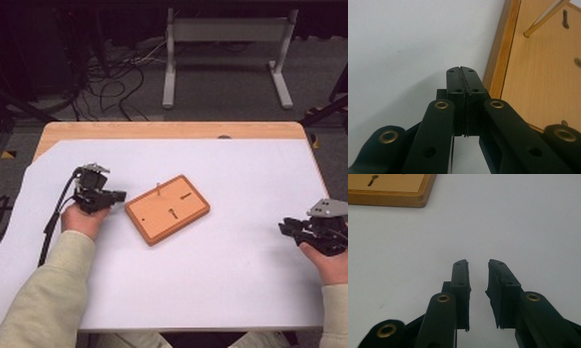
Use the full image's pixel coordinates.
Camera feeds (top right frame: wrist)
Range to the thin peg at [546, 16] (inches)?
Maybe 5.0 inches.
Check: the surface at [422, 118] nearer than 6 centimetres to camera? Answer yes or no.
No
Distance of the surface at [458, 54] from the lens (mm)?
I'd say 141 millimetres.
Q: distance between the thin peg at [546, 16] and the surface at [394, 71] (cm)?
12.3 centimetres
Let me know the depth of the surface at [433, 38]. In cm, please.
Roughly 13.9 centimetres from the viewpoint.
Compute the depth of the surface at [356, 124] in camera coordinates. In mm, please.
The surface at [356, 124] sits about 92 millimetres away.
